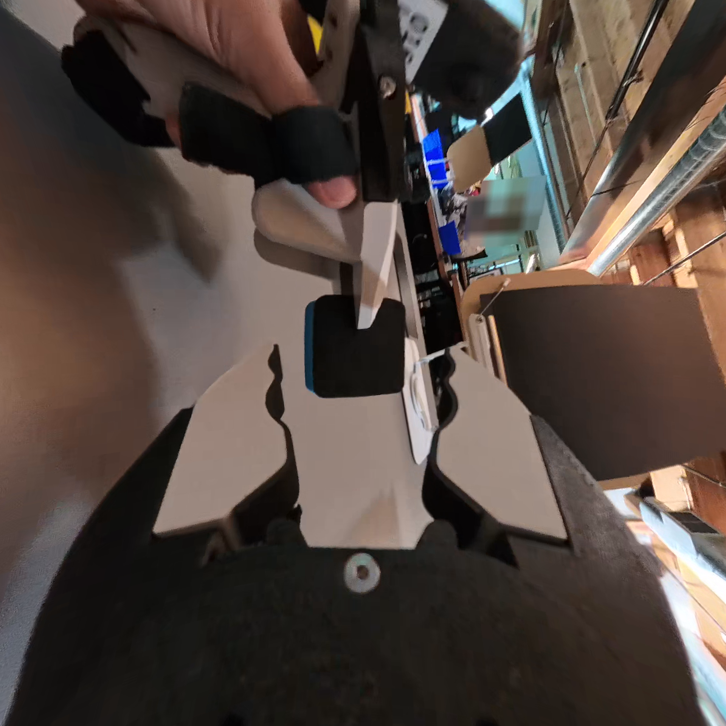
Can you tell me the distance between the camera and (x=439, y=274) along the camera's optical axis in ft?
6.096

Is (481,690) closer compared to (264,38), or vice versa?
(481,690)

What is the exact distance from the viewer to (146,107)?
4.92 inches

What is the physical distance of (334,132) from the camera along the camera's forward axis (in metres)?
0.115

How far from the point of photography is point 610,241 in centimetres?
461.5

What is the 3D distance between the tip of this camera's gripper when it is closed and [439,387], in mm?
1795

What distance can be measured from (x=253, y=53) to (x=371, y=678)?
0.538 ft

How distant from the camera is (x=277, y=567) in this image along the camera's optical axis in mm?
51

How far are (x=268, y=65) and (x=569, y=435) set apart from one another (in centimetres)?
50.4

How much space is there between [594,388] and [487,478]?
491 mm

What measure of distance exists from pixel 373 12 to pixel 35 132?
136 mm

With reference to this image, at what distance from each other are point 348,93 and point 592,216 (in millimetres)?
5787

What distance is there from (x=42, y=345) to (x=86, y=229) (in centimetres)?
5.3

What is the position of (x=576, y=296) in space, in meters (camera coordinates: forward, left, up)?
(0.473, -0.331, 0.104)

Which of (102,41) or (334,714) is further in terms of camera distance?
(102,41)

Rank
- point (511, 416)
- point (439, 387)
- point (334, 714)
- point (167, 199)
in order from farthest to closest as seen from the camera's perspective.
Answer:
point (439, 387) → point (167, 199) → point (511, 416) → point (334, 714)

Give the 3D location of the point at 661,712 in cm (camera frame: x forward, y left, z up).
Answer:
(4.1, -4.0, -4.7)

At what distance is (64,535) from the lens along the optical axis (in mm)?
105

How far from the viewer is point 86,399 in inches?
4.62

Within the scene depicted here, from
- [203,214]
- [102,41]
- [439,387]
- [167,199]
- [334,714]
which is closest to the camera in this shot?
[334,714]

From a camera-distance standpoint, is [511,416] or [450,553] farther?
[511,416]

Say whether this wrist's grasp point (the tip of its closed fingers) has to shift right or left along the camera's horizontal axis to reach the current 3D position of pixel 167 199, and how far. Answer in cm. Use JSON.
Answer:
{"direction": "left", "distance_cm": 10.7}

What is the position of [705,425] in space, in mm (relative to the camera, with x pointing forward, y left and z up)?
(482, -542, -98)

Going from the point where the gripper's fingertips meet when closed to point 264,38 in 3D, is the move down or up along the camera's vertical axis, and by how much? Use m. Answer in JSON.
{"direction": "up", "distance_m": 0.101}

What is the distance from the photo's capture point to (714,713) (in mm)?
4252

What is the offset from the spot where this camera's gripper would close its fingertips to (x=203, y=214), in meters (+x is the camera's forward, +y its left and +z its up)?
(0.043, 0.098, 0.085)

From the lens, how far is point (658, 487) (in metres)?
4.397
